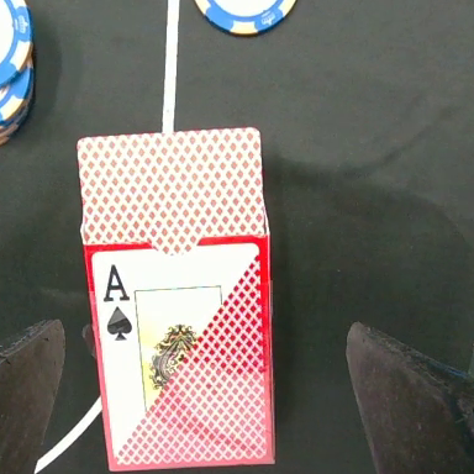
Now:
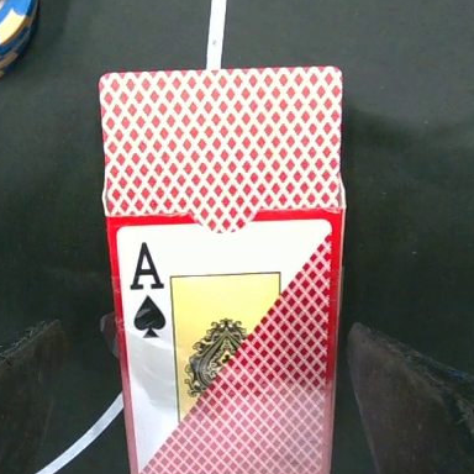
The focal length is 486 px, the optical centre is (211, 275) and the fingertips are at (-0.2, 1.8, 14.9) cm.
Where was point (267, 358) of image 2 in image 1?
[214, 356]
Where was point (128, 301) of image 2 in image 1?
[102, 311]
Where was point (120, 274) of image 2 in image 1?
[95, 289]
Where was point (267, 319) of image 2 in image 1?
[212, 324]
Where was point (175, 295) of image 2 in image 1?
[139, 306]
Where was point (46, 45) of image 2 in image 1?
[40, 117]
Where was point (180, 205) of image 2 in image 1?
[141, 235]
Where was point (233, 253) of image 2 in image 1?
[183, 271]
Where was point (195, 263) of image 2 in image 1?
[154, 280]
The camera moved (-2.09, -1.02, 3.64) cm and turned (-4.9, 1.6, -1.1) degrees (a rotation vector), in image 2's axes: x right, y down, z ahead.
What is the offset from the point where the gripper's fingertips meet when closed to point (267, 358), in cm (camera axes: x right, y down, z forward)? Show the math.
In image 1: (214, 356)
Lens distortion: small
Without the rotation = (214, 356) rotated by (4.9, -1.6, 1.1) degrees = (199, 314)
Parallax in x = 199 - 267 = -68 px
Pixels from centre = 199 - 211 = -12 px
Depth = (focal length × move right - pixels from centre × move ahead) / parallax = (486 × (-2.09) - (-12) × 3.64) / (-68) = (-1015.74 - (-43.68)) / (-68) = -972.06 / (-68) = 14.3 cm
Right of the camera = (x - centre x) × depth / focal length = (267 - 211) × 14.3 / 486 = 1.6 cm
Down from the camera = (y - centre y) × depth / focal length = (358 - 275) × 14.3 / 486 = 2.4 cm
Offset = (right, down, depth) - fingertips = (1.6, 2.4, 14.3) - (-0.2, 1.8, 14.9) = (1.8, 0.6, -0.6) cm
Is that point where the fingertips would close? yes
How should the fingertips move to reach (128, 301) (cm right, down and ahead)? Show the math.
In image 1: (102, 311)
Lens distortion: small
Without the rotation = (102, 311) rotated by (4.9, -1.6, 1.1) degrees = (88, 267)
Parallax in x = 88 - 128 = -40 px
Pixels from centre = 88 - 211 = -123 px
Depth = (focal length × move right - pixels from centre × move ahead) / parallax = (486 × (-2.09) - (-123) × 3.64) / (-40) = (-1015.74 - (-447.72)) / (-40) = -568.02 / (-40) = 14.2 cm
Right of the camera = (x - centre x) × depth / focal length = (128 - 211) × 14.2 / 486 = -2.4 cm
Down from the camera = (y - centre y) × depth / focal length = (301 - 275) × 14.2 / 486 = 0.8 cm
Offset = (right, down, depth) - fingertips = (-2.4, 0.8, 14.2) - (-0.2, 1.8, 14.9) = (-2.2, -1.0, -0.7) cm
Is that point where the fingertips would close? maybe
